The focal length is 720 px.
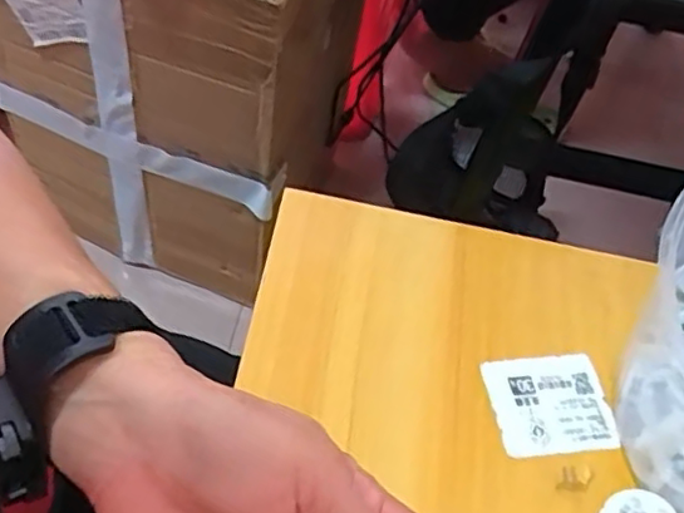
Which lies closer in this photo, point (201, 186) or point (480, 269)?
point (480, 269)

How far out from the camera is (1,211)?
27.9cm

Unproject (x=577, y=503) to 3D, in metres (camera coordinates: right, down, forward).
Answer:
(0.105, 0.111, 0.339)

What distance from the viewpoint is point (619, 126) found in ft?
4.87

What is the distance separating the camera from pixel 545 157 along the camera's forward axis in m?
0.77

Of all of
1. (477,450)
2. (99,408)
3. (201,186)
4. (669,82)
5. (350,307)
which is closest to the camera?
(99,408)

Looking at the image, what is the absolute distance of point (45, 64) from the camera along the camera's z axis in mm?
705

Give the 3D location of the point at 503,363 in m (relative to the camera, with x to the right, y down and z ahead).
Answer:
(0.081, 0.054, 0.375)

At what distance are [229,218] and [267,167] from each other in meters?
0.11

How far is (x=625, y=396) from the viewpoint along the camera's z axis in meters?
0.37

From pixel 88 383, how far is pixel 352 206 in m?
0.21

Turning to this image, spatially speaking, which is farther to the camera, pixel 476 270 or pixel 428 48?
pixel 428 48

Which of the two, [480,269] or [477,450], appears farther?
[480,269]

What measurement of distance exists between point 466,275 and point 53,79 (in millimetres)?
523

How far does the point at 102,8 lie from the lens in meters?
0.61

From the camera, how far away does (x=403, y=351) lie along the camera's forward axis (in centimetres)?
37.3

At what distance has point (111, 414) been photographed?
234 mm

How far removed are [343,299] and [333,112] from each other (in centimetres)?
58.8

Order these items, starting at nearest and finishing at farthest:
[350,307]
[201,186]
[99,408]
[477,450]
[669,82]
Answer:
[99,408], [477,450], [350,307], [201,186], [669,82]

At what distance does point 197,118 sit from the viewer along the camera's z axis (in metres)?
0.69

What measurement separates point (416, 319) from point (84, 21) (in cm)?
44.8

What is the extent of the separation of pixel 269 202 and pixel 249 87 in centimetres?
15.2

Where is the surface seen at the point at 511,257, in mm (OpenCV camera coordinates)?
(94, 0, 414)
